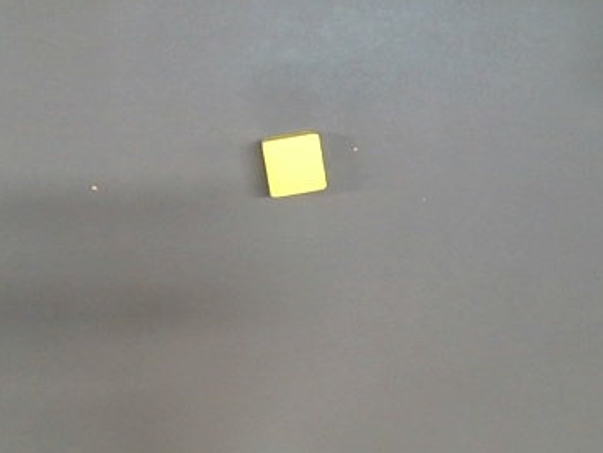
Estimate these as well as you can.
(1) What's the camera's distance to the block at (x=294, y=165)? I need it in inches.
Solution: Depth: 21.8 in.
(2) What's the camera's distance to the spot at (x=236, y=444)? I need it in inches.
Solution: Depth: 25.7 in.
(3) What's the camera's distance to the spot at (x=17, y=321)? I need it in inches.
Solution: Depth: 24.0 in.
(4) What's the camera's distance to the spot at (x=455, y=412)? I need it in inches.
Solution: Depth: 26.0 in.
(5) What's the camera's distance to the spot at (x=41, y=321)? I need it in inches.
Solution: Depth: 24.0 in.
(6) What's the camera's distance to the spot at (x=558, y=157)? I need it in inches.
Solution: Depth: 24.1 in.
